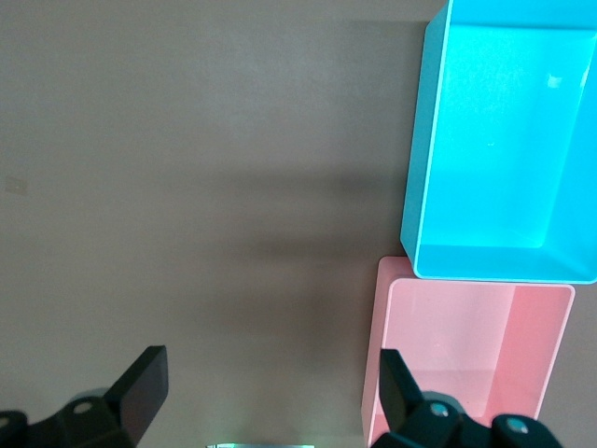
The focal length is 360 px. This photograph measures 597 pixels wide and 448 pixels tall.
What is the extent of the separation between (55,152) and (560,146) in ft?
2.323

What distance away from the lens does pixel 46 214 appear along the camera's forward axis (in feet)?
1.720

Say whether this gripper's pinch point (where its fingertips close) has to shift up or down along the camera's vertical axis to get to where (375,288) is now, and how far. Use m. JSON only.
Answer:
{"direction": "down", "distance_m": 0.039}

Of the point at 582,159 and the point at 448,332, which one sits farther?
the point at 448,332

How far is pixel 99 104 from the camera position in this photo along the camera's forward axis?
0.482 m

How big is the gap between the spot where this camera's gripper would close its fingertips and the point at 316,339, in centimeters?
44.3

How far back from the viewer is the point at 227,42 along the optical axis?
464mm

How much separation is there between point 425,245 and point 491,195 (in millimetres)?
118

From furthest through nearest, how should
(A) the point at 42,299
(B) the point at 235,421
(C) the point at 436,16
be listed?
(B) the point at 235,421, (A) the point at 42,299, (C) the point at 436,16

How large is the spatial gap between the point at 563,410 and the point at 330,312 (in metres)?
0.459

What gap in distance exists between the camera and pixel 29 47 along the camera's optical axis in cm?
46.3

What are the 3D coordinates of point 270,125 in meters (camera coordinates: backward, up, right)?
(-0.493, 0.136, -0.042)

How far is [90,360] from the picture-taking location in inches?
23.43

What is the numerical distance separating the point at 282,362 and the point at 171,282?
0.224m

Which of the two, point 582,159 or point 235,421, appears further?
point 235,421

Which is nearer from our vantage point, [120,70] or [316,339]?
[120,70]

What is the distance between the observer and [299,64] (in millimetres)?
472

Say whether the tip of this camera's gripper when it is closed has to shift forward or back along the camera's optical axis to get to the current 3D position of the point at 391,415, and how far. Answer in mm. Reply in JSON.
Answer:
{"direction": "back", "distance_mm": 36}

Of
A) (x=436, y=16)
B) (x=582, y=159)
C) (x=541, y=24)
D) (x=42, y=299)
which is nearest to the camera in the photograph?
(x=436, y=16)

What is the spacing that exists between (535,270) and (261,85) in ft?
1.443

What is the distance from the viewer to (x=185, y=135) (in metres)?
0.496

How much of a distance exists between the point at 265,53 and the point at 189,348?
46.3 cm

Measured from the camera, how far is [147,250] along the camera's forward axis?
54.2 centimetres

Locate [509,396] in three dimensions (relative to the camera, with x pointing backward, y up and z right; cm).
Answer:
(-56.7, -27.1, 33.1)

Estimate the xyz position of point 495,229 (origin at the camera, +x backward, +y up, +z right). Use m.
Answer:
(-0.537, -0.005, 0.292)

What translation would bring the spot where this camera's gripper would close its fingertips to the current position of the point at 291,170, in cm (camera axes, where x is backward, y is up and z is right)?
(-34.6, 13.7, -0.2)

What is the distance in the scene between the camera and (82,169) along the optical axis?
0.506 m
